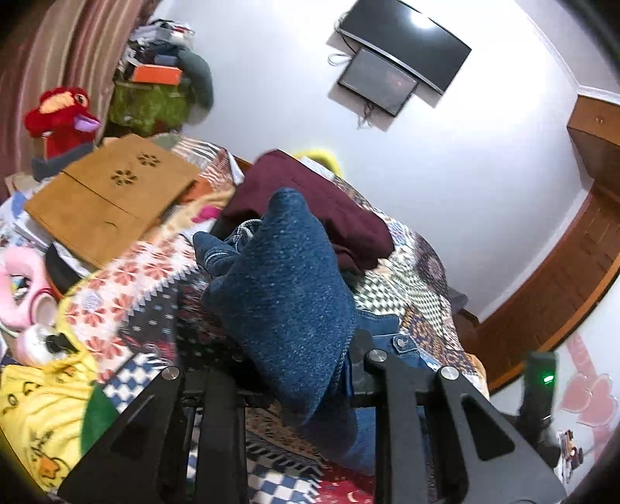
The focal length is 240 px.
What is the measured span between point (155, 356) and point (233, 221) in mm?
195

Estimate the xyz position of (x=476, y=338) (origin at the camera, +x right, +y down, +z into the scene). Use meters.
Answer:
(1.587, 0.845, 1.754)

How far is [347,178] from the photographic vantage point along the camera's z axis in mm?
1474

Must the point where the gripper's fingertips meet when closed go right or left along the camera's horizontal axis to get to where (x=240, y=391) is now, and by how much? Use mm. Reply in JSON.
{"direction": "left", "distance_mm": 22}

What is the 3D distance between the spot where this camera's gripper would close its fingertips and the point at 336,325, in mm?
55

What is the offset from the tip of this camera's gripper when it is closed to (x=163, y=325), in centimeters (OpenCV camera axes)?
(-16.8, 5.1, 9.6)

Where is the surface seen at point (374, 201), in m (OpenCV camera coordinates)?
(0.431, -0.326, 1.530)

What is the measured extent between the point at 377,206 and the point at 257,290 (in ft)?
5.201

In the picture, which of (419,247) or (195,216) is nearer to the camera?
(195,216)

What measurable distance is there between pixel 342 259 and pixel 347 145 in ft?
3.908

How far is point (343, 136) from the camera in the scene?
1328 mm

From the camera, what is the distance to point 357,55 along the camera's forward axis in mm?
972

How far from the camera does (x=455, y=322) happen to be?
1.784 metres

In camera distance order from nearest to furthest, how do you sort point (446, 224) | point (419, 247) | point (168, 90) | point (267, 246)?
point (267, 246), point (419, 247), point (168, 90), point (446, 224)

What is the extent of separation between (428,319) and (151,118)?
1574 mm

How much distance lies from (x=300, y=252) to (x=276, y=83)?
1.517 m

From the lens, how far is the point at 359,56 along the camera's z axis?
973mm

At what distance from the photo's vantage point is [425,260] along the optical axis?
2.624 feet

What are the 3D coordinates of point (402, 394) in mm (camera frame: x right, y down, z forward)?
(27, 43, 58)

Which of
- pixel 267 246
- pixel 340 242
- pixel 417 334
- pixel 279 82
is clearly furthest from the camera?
pixel 279 82

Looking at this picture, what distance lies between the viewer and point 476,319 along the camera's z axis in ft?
6.347

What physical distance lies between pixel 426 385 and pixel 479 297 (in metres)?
2.419

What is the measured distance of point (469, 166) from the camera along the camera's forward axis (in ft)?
4.140

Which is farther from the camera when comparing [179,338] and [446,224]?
[446,224]

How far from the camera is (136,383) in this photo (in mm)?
168

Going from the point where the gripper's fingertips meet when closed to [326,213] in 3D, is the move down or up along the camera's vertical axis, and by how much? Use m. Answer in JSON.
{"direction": "up", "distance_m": 0.090}

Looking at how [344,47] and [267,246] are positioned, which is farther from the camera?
[344,47]
